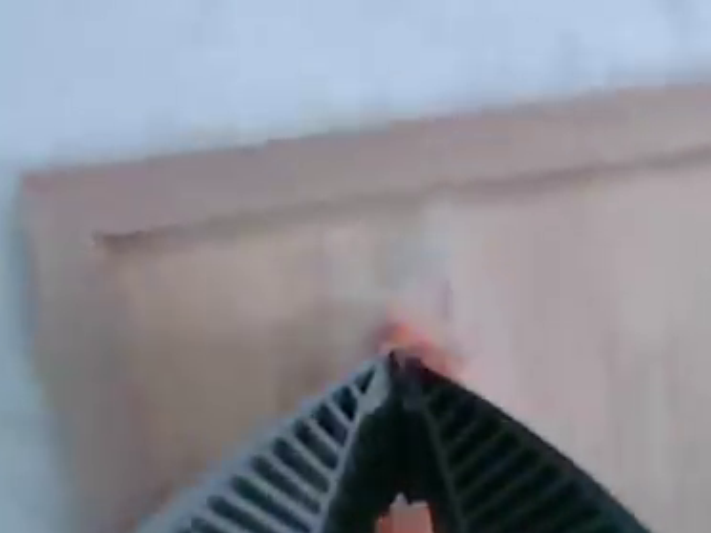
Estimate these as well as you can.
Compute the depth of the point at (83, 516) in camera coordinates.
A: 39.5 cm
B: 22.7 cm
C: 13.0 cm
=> C
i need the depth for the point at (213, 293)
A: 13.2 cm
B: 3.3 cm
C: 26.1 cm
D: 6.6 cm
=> A
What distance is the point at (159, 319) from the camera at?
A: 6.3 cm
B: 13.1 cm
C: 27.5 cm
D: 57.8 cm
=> B
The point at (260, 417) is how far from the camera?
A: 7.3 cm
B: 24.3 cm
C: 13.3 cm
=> C
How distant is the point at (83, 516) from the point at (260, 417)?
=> 2.8 cm
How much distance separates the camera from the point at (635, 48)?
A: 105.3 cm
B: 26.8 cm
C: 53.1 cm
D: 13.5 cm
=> D
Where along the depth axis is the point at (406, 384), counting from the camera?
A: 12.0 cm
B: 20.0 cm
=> A
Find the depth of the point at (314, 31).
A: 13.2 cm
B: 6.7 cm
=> A
